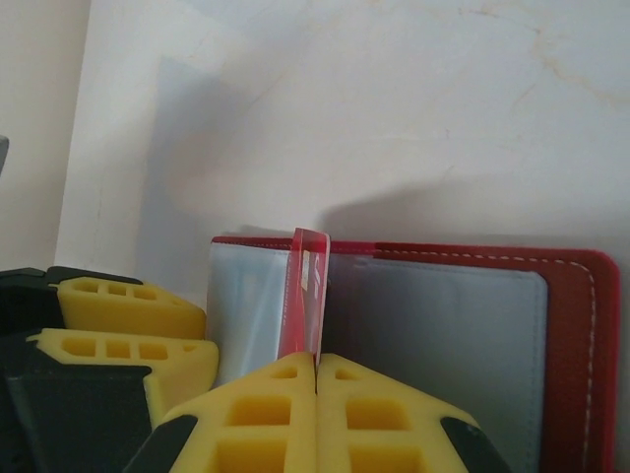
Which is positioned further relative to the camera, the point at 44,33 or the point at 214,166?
the point at 44,33

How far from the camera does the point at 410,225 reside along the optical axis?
113 millimetres

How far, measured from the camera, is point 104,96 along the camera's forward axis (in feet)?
1.37

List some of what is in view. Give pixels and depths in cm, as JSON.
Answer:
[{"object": "red credit card", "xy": [305, 281], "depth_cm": 11.1}]

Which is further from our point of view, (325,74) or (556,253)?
(325,74)

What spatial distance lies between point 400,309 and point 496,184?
0.04 meters

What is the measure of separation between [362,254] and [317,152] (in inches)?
1.88

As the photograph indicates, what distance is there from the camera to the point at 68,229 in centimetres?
47.9

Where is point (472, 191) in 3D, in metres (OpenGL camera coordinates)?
(0.041, 0.012, -0.100)

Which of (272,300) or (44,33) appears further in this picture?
(44,33)

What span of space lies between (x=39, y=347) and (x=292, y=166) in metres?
0.11

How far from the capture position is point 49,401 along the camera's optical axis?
4.35 inches

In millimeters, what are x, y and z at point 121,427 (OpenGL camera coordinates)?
(-62, -61, -123)

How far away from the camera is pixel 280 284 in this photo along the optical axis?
0.13m

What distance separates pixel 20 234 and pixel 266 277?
0.57 meters

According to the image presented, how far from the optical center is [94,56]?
0.48 metres

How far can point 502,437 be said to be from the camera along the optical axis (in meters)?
0.09

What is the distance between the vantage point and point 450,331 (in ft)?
0.32
